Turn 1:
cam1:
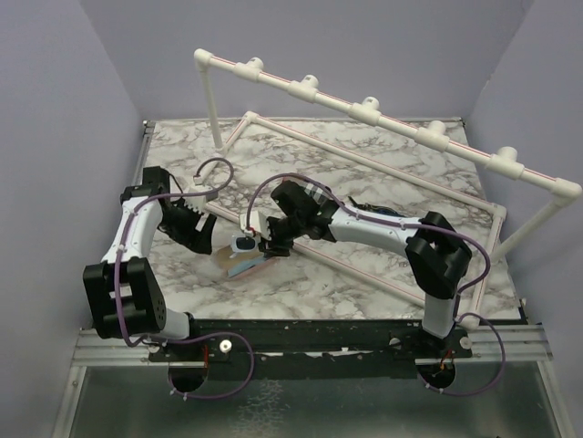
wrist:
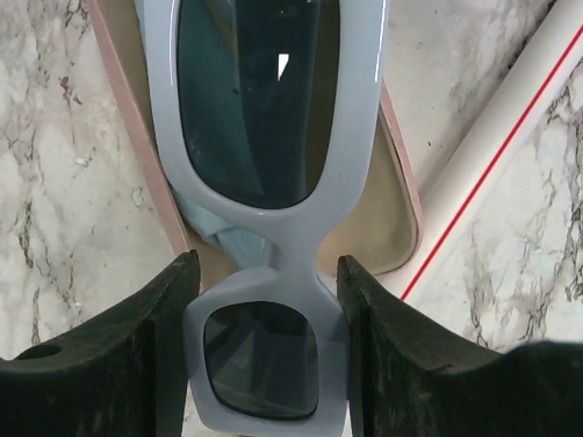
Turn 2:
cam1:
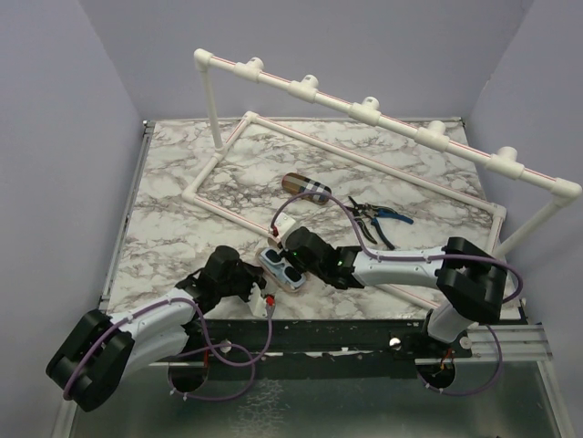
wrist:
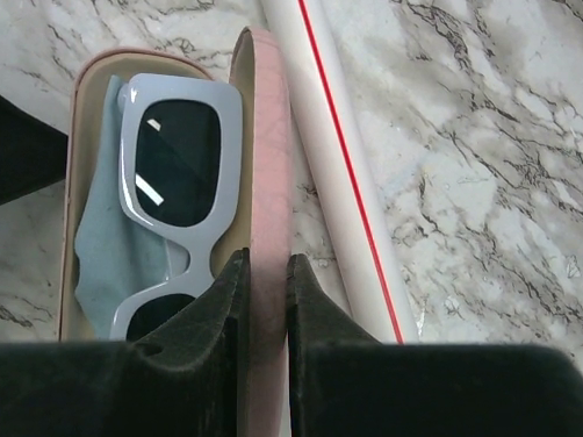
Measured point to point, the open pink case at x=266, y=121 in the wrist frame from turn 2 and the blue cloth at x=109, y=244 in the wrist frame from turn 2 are 0.079 m apart.
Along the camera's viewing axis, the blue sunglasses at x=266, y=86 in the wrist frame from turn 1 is 0.089 m out.
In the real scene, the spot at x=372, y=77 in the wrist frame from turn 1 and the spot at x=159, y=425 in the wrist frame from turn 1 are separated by 0.080 m, point to point.
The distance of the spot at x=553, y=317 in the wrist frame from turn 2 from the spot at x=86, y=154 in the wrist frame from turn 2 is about 0.233 m.
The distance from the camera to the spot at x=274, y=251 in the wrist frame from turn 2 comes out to 0.136 m.
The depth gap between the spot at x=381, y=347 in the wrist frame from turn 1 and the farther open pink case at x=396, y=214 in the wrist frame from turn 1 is 0.111 m.
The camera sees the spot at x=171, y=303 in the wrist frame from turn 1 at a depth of 0.104 m.
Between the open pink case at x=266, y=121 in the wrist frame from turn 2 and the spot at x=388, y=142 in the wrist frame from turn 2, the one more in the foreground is the open pink case at x=266, y=121 in the wrist frame from turn 2.
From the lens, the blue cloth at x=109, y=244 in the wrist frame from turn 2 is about 0.170 m away.
